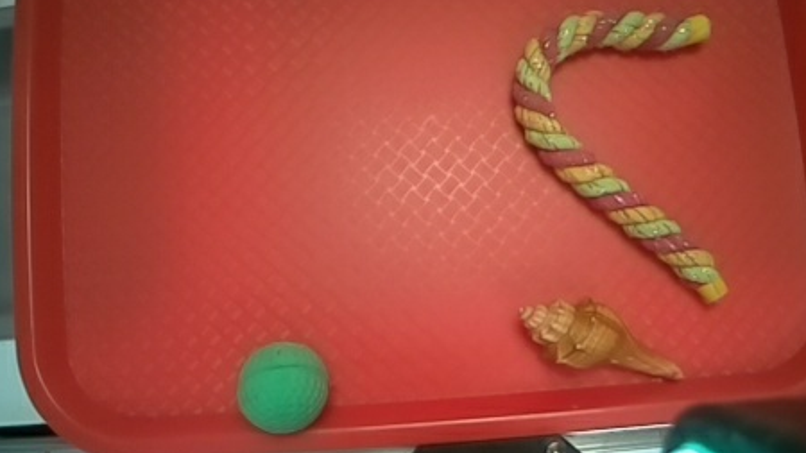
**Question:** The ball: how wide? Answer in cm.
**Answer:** 3.7 centimeters

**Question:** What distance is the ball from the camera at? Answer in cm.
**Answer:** 23.9 centimeters

